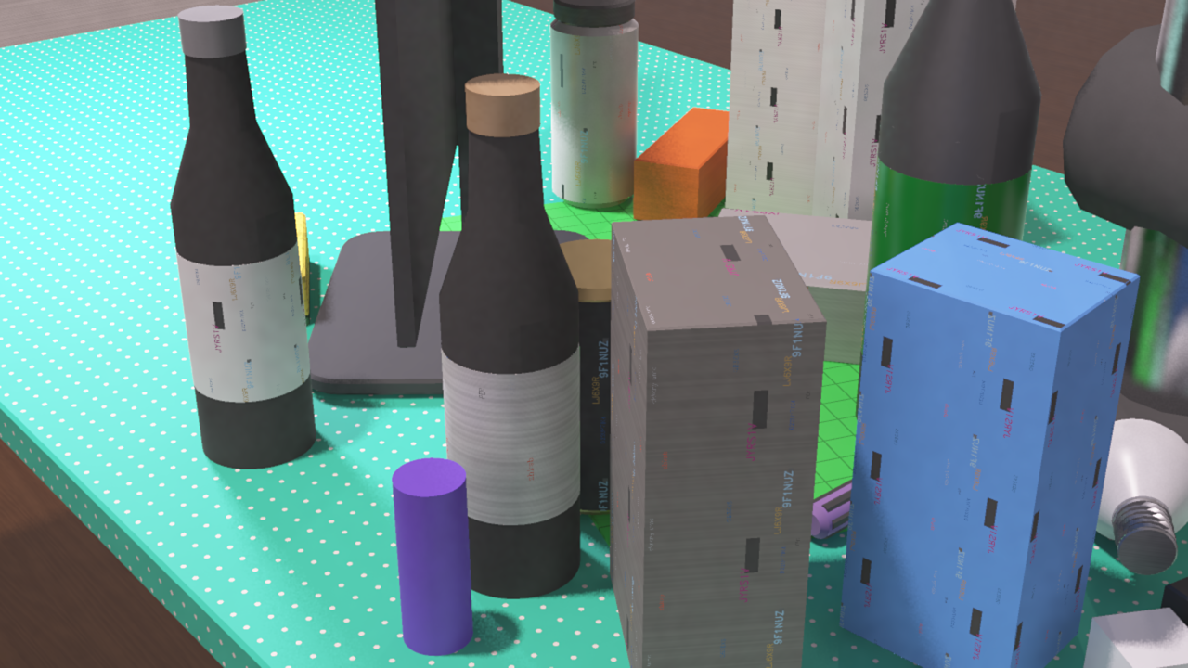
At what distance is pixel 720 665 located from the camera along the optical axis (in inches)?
23.88

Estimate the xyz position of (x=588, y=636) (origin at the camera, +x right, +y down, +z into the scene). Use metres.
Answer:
(-0.002, 0.132, 0.663)

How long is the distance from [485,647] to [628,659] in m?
0.062

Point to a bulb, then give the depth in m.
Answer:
[1144,494], 0.685 m

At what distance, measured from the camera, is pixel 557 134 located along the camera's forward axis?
1.092 metres

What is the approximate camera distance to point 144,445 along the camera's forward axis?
809mm

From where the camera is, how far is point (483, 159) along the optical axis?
2.008ft

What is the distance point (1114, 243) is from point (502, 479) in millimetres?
575

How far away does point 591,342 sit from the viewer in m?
0.699

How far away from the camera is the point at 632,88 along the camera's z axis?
1.077 meters

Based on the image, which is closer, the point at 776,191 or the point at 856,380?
the point at 856,380

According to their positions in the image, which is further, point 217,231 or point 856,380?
point 856,380

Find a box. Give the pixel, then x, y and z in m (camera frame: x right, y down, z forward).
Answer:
(982, 448), at (0.149, 0.044, 0.584)

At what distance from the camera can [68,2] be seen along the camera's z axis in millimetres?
2819

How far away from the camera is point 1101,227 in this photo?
1.079 m

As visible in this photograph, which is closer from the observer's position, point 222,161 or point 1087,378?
point 1087,378

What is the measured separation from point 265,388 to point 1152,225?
1.458 feet

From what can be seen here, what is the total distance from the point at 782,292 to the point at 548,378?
12.4 centimetres

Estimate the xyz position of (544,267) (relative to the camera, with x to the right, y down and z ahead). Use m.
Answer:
(-0.021, -0.027, 0.629)
